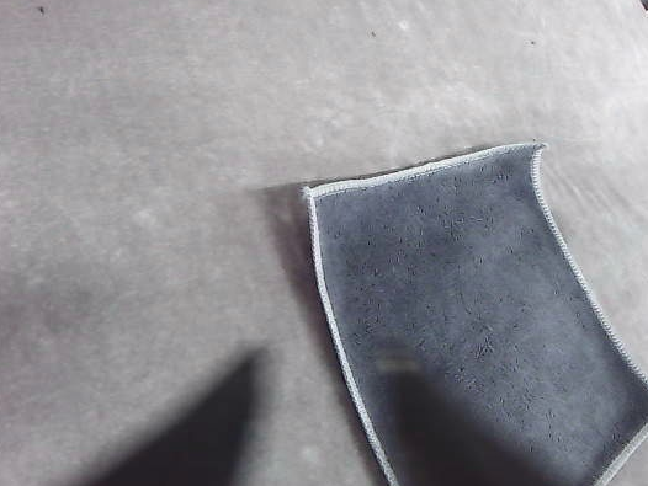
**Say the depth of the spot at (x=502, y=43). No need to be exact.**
approximately 20 in

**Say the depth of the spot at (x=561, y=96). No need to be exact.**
approximately 21 in

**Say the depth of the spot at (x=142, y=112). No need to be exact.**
approximately 11 in

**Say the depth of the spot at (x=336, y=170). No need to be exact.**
approximately 13 in

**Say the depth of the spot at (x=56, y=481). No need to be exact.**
approximately 8 in

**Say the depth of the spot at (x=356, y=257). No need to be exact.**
approximately 12 in

